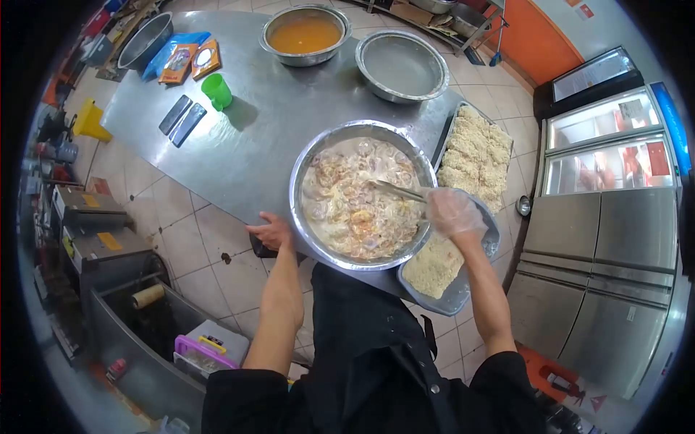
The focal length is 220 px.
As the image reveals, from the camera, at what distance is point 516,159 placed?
1.888 m

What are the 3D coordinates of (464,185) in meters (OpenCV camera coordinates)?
(0.324, -0.124, 0.622)

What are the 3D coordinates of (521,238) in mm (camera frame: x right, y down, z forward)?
(1573, 127, 1726)

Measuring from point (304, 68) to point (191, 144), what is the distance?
493 mm

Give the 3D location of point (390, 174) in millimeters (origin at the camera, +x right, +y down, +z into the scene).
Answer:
(88, -143, 606)

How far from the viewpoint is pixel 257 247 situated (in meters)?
0.933

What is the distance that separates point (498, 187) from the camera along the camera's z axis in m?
0.635

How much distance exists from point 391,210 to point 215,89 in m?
0.648

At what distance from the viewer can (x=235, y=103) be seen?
1.967 feet

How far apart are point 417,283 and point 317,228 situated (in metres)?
0.343

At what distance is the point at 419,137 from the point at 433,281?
0.483 m

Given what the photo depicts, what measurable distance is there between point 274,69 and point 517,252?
2.305 m

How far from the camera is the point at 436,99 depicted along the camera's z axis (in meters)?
0.717

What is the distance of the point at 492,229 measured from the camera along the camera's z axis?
637mm

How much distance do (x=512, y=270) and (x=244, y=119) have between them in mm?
2255

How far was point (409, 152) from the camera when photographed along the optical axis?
0.571m

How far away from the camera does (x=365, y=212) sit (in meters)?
0.586

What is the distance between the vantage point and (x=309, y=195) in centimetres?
57.0
